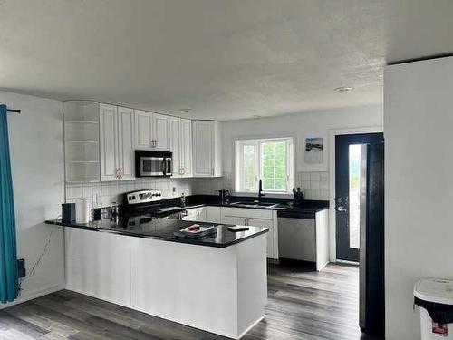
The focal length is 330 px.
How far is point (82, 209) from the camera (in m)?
3.943
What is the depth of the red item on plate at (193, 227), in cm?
319.9
